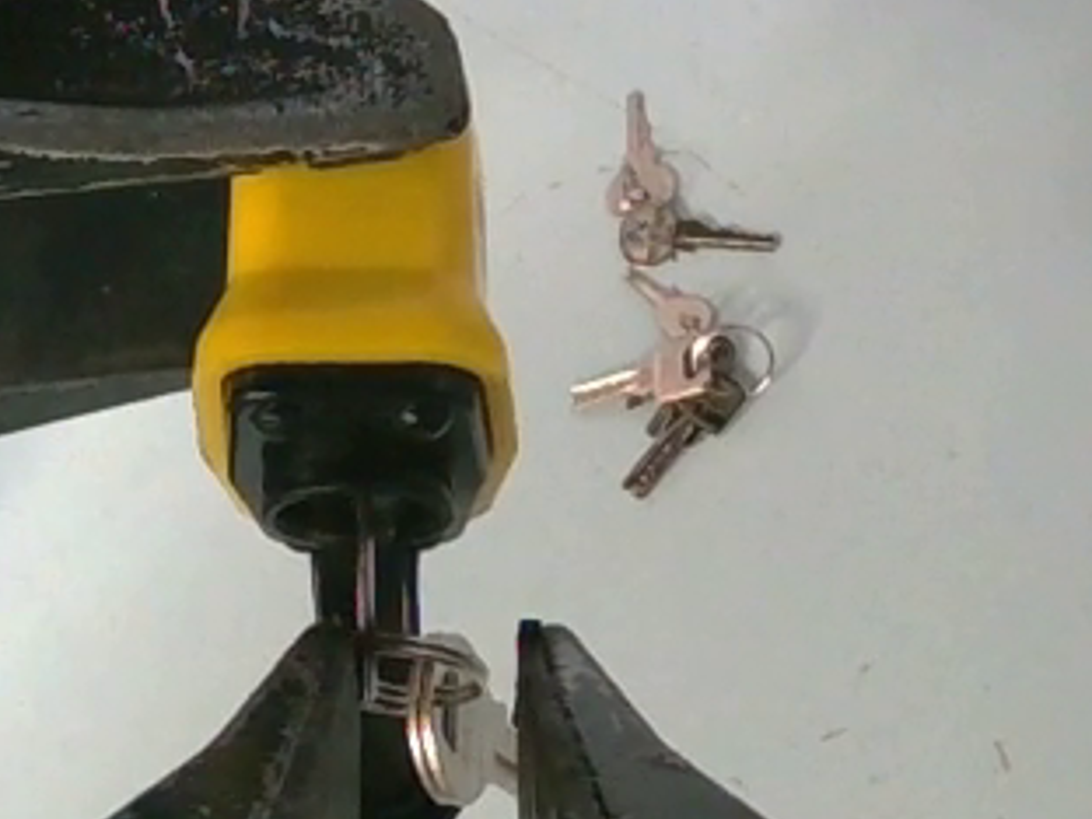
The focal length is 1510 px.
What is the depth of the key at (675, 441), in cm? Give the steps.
Real size ~ 4.4 cm
Endpoints: (633, 496), (736, 363)
Size in the image = sqrt((736 - 633)**2 + (496 - 363)**2) = 168 px
Depth = focal length * real size / size in the image = 1510 * 4.4 / 168 = 39.5 cm
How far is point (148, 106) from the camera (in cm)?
13.0
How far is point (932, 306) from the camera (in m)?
0.39
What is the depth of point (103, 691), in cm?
43.3
